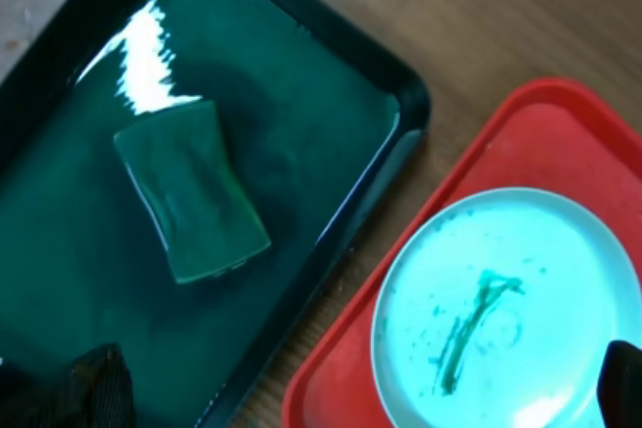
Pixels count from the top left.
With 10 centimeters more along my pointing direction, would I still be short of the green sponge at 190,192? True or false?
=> true
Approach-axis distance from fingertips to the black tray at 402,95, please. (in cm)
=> Close to 22.9 centimeters.
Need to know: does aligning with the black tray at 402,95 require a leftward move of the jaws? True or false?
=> false
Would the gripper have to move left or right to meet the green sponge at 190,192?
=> The green sponge at 190,192? left.
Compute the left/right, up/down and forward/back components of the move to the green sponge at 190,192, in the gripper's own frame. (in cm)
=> You'd move 9.5 centimeters to the left, 4.4 centimeters down and 17.0 centimeters forward.
